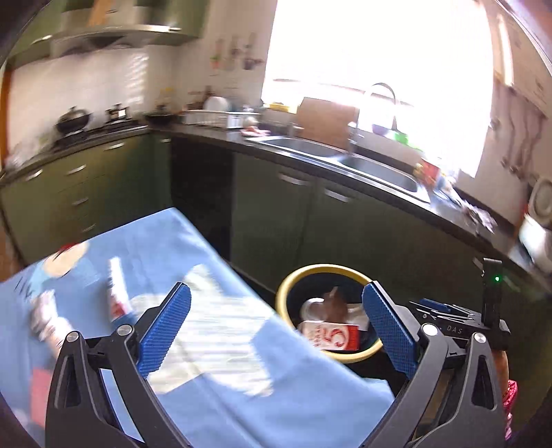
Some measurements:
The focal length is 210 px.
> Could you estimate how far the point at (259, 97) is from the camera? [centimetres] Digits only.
128.1
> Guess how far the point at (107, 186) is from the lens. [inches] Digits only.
44.0
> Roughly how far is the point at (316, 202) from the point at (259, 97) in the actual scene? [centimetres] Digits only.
100.4
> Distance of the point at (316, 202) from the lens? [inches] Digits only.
29.9
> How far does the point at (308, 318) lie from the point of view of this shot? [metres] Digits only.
0.385
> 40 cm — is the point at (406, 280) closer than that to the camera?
no
